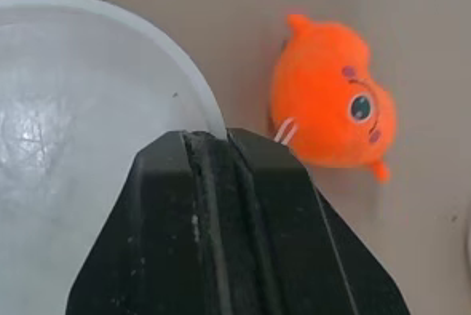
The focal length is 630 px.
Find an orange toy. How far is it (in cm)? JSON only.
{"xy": [336, 119], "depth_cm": 33.2}
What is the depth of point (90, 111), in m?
0.107
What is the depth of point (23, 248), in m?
0.104
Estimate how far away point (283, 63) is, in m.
0.355
